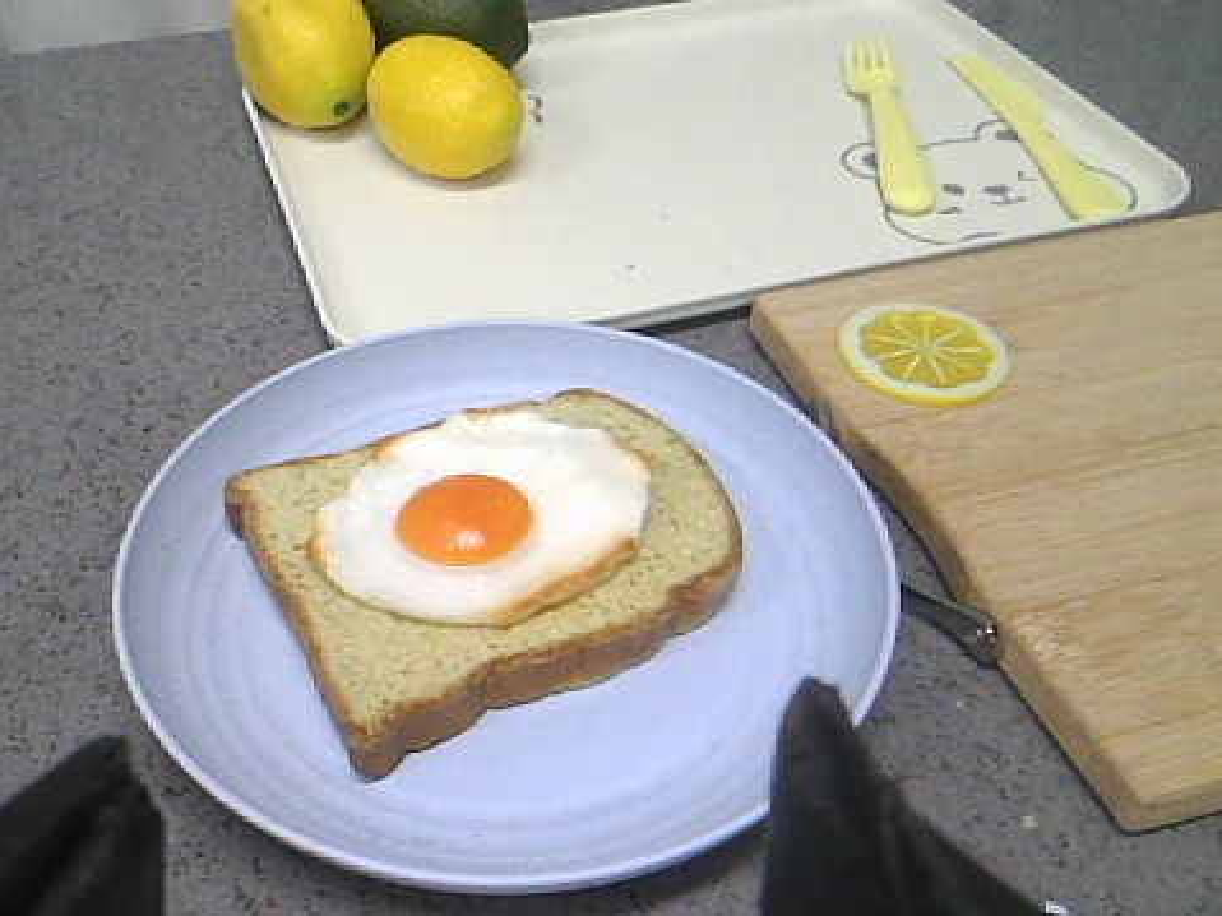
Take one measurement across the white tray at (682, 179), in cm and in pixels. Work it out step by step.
Real size ≈ 37.9 cm
Edge pixels: (294, 237), (1053, 77)
Size in pixels = √((1053 − 294)² + (237 − 77)²) = 776 px
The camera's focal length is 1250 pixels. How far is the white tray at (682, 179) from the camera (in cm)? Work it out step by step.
Depth = focal length × real size / size in pixels = 1250 × 37.9 / 776 = 61.1 cm
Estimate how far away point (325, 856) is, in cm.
29.7
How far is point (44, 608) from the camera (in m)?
0.40
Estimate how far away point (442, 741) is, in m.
0.35
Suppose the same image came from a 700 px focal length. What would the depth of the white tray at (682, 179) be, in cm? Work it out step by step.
Depth = focal length × real size / size in pixels = 700 × 37.9 / 776 = 34.2 cm
